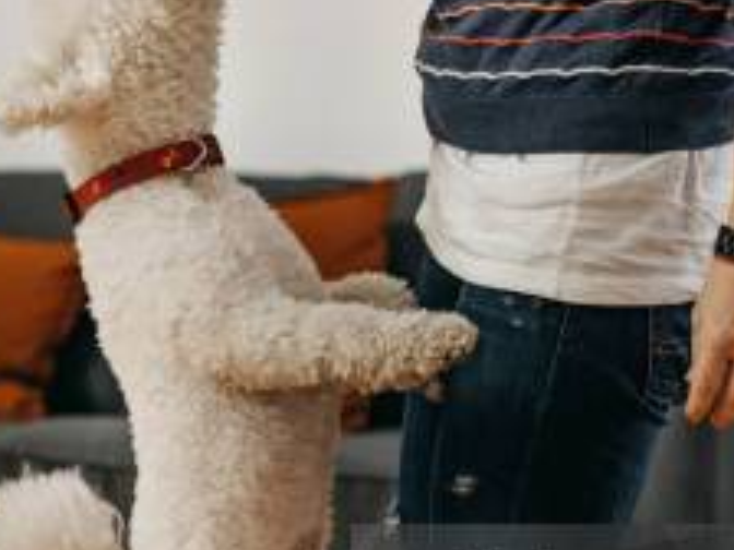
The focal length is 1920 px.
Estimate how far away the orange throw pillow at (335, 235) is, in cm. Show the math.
Edges: (275, 205), (392, 205)
Real size ≈ 17.8 cm
Apparent size = 392 − 275 = 117 px
Distance = focal length × real size ÷ apparent size = 1920 × 17.8 ÷ 117 = 292.1 cm
